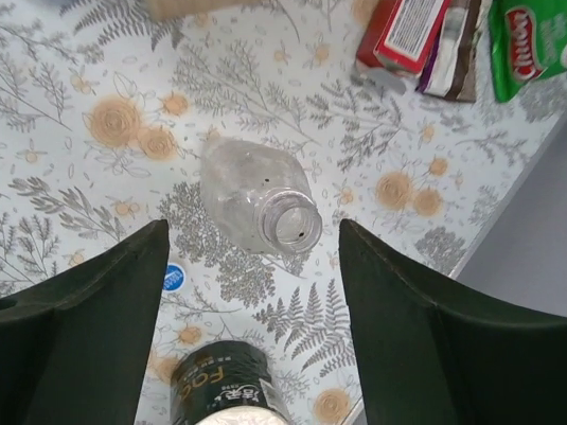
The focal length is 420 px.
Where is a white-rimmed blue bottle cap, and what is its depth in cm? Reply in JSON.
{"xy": [175, 277], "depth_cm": 37.9}
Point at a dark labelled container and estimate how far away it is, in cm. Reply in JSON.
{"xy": [222, 383], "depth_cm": 34.1}
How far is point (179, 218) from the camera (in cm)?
39.0
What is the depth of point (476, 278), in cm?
45.9
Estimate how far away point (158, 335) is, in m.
0.398
